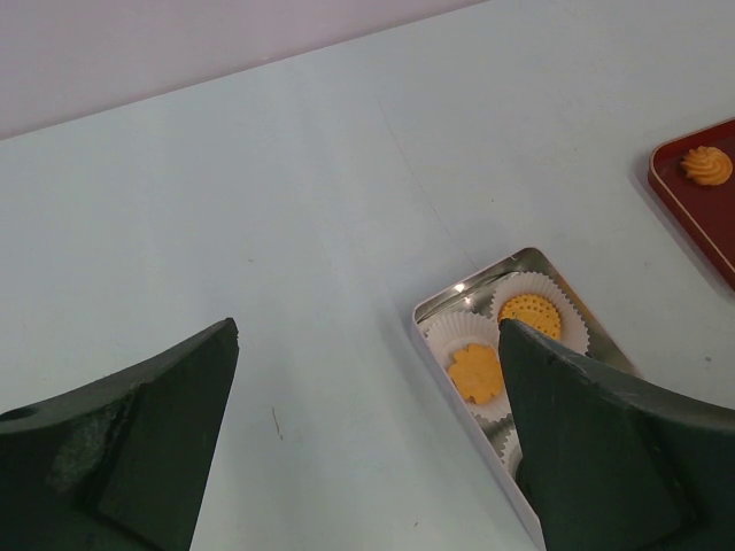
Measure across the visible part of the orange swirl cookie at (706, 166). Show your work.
Actual size: about 3.6 cm
Endpoints: (706, 147), (706, 185)
Size in the image = 185 - 147 = 38 px
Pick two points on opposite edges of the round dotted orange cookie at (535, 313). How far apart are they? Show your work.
Actual size: about 4.4 cm
Endpoints: (506, 303), (560, 322)
Size in the image = sqrt((560 - 506)^2 + (322 - 303)^2) = 57 px
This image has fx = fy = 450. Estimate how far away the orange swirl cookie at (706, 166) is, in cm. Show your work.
Depth = focal length * actual size / size in the image = 450 * 3.6 / 38 = 42.6 cm
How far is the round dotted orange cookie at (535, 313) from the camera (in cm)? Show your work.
Depth = focal length * actual size / size in the image = 450 * 4.4 / 57 = 34.7 cm
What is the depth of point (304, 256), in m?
0.400
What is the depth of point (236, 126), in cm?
46.3
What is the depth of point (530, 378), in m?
0.120
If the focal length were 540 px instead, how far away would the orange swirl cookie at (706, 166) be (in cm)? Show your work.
Depth = focal length * actual size / size in the image = 540 * 3.6 / 38 = 51.2 cm
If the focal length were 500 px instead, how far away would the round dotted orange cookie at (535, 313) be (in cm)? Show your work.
Depth = focal length * actual size / size in the image = 500 * 4.4 / 57 = 38.6 cm
